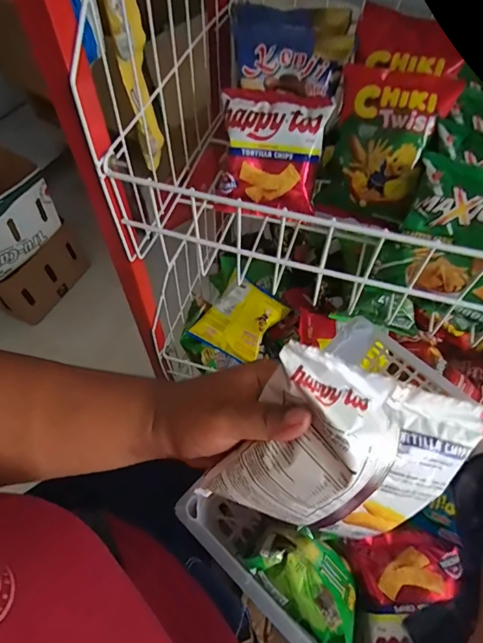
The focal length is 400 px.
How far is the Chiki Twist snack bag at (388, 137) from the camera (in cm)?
45.8
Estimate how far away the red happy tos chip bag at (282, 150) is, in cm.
46.6
